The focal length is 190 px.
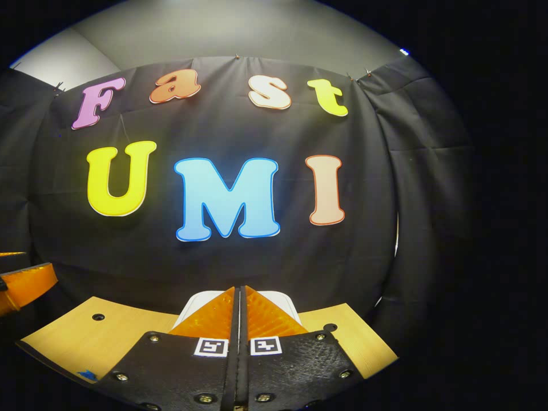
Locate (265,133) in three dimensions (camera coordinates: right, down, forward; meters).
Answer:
(-0.021, -0.290, 0.609)

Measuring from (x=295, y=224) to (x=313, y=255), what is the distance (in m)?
0.163

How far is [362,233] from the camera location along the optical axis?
2.360 ft

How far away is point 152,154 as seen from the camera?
48.6 centimetres

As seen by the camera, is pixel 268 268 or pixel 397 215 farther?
pixel 397 215

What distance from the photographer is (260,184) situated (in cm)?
59.7

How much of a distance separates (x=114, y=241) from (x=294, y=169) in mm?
711

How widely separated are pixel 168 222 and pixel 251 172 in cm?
32.9

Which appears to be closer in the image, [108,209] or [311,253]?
[108,209]

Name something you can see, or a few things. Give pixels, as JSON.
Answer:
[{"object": "bin", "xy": [287, 301]}]

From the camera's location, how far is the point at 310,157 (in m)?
0.665

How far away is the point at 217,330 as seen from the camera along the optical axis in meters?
0.075

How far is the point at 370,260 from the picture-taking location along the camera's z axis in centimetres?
71.8

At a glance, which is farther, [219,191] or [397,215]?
[397,215]

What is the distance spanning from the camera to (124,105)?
0.438 m

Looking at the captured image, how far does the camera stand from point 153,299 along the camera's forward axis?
0.475 meters

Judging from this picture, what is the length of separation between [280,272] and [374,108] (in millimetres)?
1015

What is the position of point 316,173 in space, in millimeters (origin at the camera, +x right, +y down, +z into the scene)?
(164, -137, 671)
